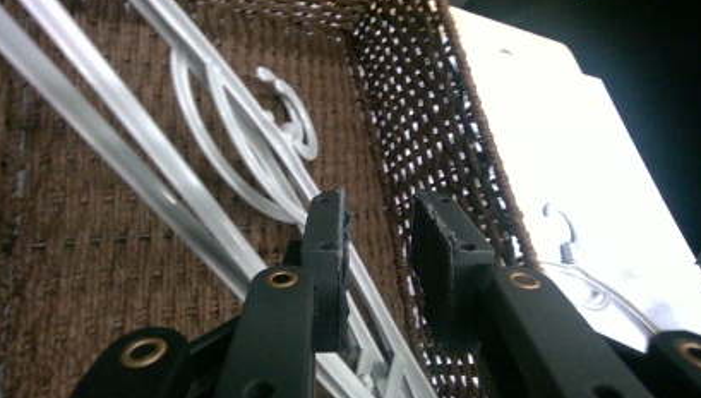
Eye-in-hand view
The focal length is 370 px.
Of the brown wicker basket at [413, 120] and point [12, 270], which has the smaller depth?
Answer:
point [12, 270]
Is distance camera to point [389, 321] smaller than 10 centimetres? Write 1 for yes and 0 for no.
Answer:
0
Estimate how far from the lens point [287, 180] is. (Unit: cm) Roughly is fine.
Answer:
24 centimetres
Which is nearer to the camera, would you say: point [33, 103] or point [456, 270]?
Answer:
point [456, 270]
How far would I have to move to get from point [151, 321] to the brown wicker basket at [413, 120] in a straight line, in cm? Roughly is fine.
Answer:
22 centimetres
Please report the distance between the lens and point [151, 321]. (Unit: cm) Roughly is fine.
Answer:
21 centimetres
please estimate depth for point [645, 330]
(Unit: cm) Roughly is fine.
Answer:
46 centimetres
